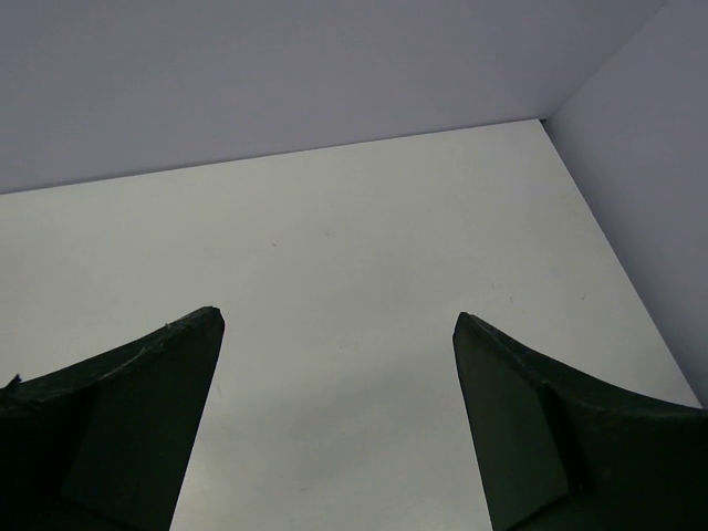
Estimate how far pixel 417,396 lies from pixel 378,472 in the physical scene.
11.0 cm
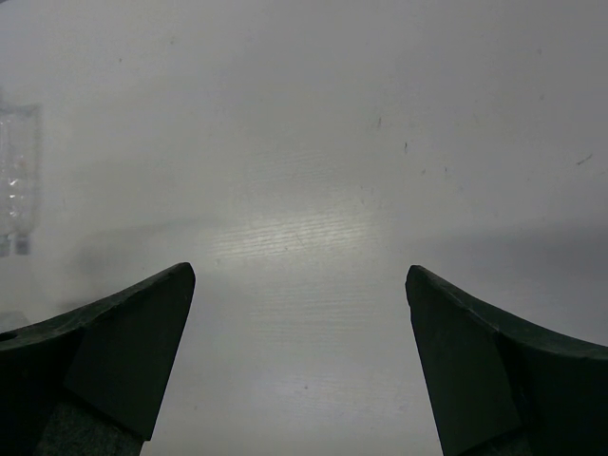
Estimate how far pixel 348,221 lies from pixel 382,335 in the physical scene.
11.7 cm
